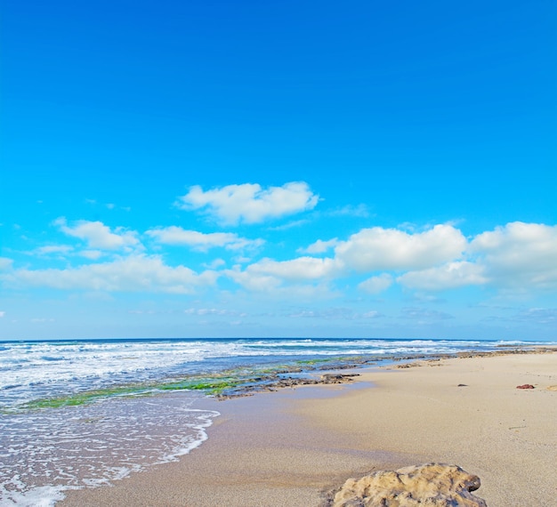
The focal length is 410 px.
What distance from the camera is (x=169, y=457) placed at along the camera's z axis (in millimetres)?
6770

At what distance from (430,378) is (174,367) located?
14891mm

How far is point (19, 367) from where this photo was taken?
24.8 metres

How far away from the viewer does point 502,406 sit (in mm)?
10477

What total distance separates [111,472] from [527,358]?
31.8 m

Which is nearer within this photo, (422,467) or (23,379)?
(422,467)

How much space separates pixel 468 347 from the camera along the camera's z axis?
2739 inches

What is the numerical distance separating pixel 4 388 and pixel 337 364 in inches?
771

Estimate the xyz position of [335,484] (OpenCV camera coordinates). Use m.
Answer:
(0.75, 3.01, 5.35)

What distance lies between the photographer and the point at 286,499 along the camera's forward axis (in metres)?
4.91

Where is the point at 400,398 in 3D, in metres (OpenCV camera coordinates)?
(3.74, 4.45, 12.54)

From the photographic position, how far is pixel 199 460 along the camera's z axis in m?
6.61

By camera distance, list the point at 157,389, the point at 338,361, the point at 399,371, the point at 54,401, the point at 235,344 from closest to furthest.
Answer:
the point at 54,401
the point at 157,389
the point at 399,371
the point at 338,361
the point at 235,344

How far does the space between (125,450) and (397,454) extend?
15.3 ft

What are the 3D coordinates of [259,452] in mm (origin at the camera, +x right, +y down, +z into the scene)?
(-327, 3399, 7012)

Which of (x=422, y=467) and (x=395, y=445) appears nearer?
(x=422, y=467)

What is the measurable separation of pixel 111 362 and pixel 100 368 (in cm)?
519

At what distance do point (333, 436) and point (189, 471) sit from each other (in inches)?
125

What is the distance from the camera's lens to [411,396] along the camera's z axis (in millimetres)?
12992

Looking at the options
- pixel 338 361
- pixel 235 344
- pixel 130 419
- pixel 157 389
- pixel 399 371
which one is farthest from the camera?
pixel 235 344

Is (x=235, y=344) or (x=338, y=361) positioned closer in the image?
(x=338, y=361)

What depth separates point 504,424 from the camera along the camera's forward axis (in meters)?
8.34

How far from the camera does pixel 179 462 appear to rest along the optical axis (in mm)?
6477
